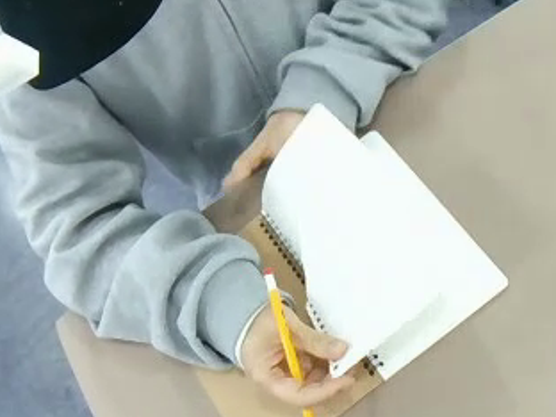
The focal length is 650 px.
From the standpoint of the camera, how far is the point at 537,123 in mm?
590

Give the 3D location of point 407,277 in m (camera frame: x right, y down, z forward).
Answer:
(0.114, 0.061, 0.563)

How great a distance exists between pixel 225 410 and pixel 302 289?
5.25 inches

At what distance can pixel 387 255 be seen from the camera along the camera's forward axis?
577 mm

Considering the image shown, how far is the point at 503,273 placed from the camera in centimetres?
54.3

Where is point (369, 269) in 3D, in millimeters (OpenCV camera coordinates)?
(83, 56, 577)

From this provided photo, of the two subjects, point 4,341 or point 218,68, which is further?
point 4,341

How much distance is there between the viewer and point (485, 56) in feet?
2.096

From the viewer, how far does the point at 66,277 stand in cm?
61.0

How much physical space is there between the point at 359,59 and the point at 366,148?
0.293 feet

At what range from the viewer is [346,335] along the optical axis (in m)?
0.557

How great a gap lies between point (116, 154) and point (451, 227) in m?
0.341

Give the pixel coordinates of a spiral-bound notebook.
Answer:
[408, 275]

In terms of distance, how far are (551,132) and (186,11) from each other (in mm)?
367

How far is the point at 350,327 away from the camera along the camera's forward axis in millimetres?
562

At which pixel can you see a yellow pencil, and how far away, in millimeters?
(289, 351), 507 millimeters

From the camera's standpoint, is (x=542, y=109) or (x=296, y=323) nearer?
(x=296, y=323)

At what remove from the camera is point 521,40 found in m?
0.634

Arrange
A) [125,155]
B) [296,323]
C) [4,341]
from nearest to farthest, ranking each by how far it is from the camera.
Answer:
[296,323]
[125,155]
[4,341]
